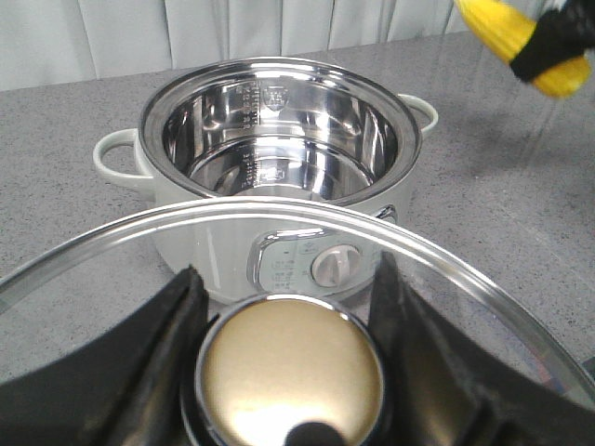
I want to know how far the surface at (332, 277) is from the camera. 29.7 centimeters.
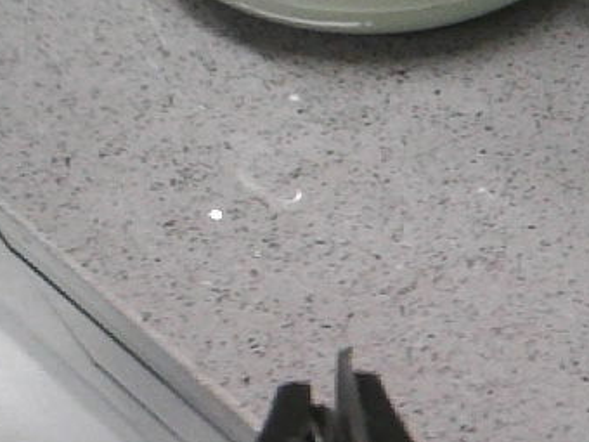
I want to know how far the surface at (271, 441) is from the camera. 9.5 centimeters.
